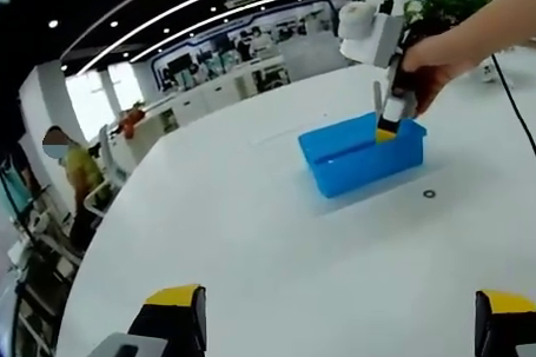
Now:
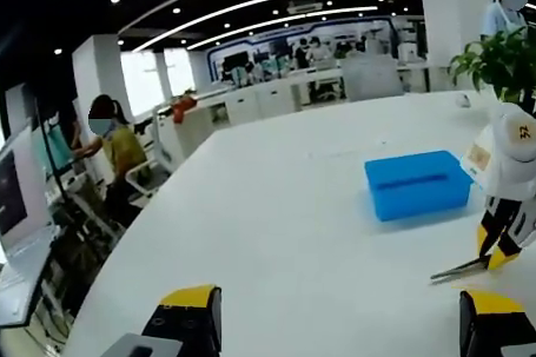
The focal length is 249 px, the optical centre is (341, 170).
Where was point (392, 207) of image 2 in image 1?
[337, 181]
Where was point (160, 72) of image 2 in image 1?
[107, 90]
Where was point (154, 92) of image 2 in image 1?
[104, 112]
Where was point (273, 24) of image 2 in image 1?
[213, 21]
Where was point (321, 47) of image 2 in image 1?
[262, 37]
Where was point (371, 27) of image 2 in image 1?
[311, 10]
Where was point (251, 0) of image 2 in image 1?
[187, 0]
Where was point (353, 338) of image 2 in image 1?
[309, 340]
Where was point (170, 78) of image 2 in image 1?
[117, 94]
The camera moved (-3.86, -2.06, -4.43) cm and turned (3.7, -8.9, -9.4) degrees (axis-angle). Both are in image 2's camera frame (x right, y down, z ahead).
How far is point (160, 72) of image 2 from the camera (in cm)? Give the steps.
Same point in image 1: (107, 90)
Lens distortion: too large to triangulate
Depth by eye ≈ 456.8 cm
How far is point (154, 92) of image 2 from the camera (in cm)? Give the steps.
Same point in image 1: (104, 112)
Lens distortion: too large to triangulate
Depth by eye ≈ 440.2 cm
